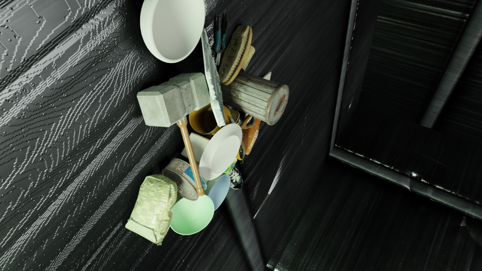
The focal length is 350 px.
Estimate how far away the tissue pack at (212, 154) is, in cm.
109.7
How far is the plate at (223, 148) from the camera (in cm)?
101.3
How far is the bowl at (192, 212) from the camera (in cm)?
111.3
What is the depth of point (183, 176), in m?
0.963
